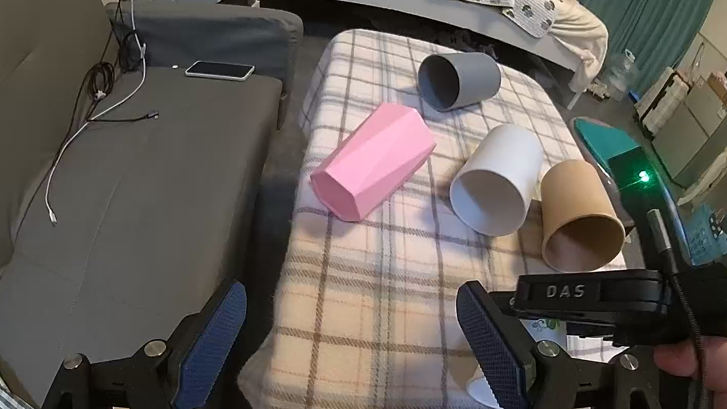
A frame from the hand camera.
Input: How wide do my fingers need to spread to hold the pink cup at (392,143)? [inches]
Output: 2.2
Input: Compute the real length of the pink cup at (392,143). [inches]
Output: 4.2
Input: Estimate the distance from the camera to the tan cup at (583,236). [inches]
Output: 10.5
